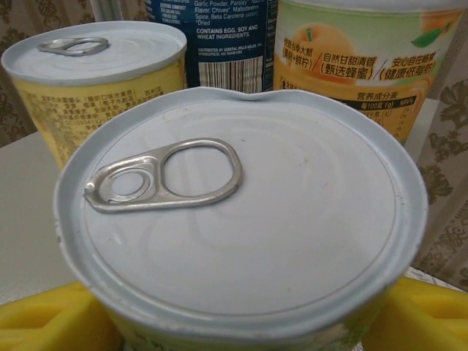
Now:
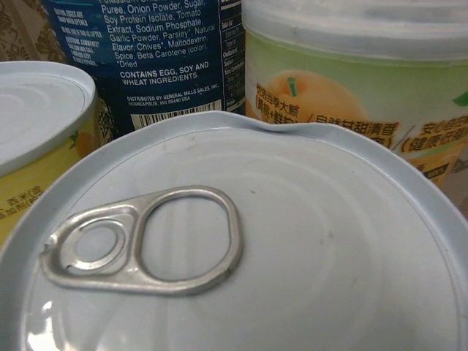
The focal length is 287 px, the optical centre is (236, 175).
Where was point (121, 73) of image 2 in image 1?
[197, 29]
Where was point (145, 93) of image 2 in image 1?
[211, 45]
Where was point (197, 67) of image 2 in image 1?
[250, 28]
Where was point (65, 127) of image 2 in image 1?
[176, 52]
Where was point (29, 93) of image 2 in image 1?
[140, 38]
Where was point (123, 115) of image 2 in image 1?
[192, 62]
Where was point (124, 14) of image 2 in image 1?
out of view
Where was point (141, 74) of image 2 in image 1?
[211, 31]
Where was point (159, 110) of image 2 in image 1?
[219, 60]
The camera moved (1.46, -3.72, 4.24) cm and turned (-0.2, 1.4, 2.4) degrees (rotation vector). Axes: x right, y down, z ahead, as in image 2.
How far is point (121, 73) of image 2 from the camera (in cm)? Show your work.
In image 1: (197, 29)
Lens distortion: small
Without the rotation = (197, 29) rotated by (0.2, -1.4, -2.4) degrees = (184, 29)
Shift in x = 184 - 121 = 63 px
Pixels from centre = 184 - 236 = -52 px
Depth = (focal length · move right - pixels from centre · move ahead) / shift = (287 · 1.46 - (-52) · 4.24) / 63 = (419.02 - (-220.48)) / 63 = 639.5 / 63 = 10.2 cm
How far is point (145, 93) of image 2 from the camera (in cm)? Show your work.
In image 1: (211, 45)
Lens distortion: small
Without the rotation = (211, 45) rotated by (0.2, -1.4, -2.4) degrees = (198, 45)
Shift in x = 198 - 145 = 53 px
Pixels from centre = 198 - 236 = -38 px
Depth = (focal length · move right - pixels from centre · move ahead) / shift = (287 · 1.46 - (-38) · 4.24) / 53 = (419.02 - (-161.12)) / 53 = 580.14 / 53 = 10.9 cm
